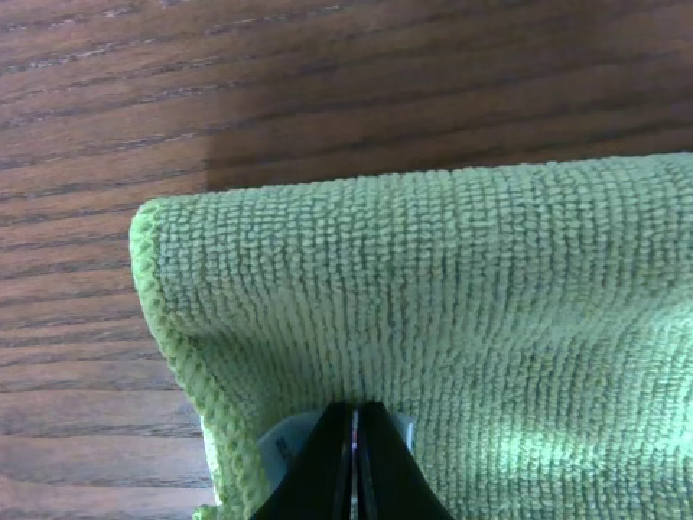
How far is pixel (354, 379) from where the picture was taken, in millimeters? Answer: About 88 mm.
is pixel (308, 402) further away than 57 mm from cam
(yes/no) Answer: yes
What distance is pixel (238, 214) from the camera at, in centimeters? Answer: Estimated at 7.4 cm.
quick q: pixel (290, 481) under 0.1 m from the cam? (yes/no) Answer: yes
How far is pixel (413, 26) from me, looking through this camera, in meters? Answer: Around 0.085 m.
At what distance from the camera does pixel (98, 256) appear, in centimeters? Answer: The depth is 10.0 cm.
